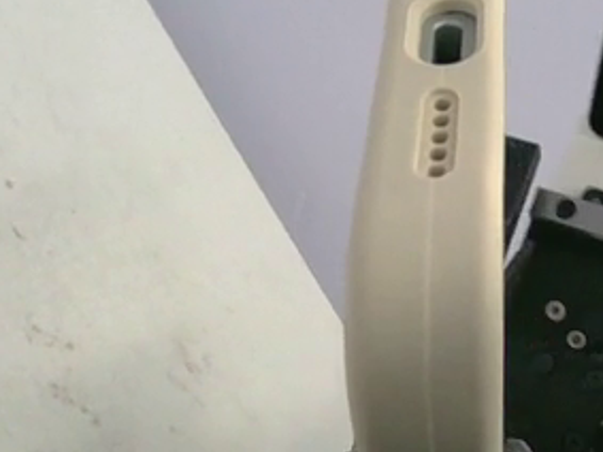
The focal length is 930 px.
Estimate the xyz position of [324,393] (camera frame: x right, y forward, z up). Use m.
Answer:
(0.018, 0.662, -0.120)

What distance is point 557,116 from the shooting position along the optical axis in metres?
0.757

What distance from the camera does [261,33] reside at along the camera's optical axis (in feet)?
2.659

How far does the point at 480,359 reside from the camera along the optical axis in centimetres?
7.0

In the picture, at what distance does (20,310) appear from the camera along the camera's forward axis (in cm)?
43.0

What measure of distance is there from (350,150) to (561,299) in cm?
55.5

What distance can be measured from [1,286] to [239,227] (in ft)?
0.921

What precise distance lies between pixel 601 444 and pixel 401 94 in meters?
0.182

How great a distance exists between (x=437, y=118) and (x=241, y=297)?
1.822 feet

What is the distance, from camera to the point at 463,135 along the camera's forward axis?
0.258 feet

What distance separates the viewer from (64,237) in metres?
0.492

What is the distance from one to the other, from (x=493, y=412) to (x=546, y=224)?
0.197 metres

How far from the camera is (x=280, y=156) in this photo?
817 millimetres

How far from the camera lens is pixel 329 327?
73.7 centimetres

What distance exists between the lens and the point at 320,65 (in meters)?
0.801

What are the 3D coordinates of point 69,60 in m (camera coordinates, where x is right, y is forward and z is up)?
(-0.134, 0.604, 0.096)

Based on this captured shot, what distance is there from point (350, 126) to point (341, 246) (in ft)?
0.333

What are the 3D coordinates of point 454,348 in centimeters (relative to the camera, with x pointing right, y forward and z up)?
(1.2, 6.9, -0.9)
